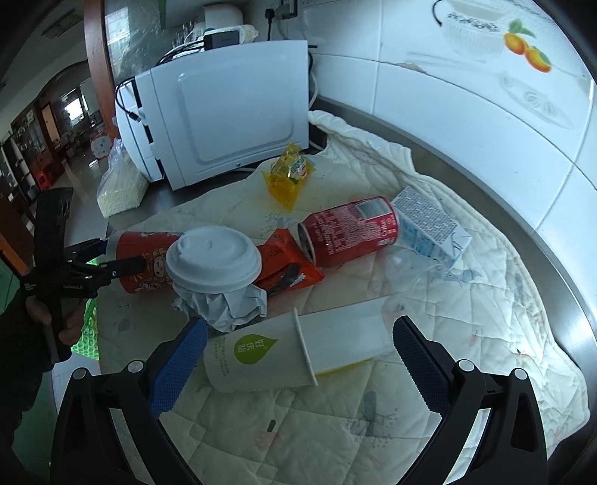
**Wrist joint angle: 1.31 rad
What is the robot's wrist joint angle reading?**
The wrist joint angle reads 1.31 rad.

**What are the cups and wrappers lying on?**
A pale quilted mat

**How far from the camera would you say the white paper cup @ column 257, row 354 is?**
roughly 157 mm

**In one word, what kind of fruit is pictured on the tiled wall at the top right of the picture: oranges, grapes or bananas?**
Oranges

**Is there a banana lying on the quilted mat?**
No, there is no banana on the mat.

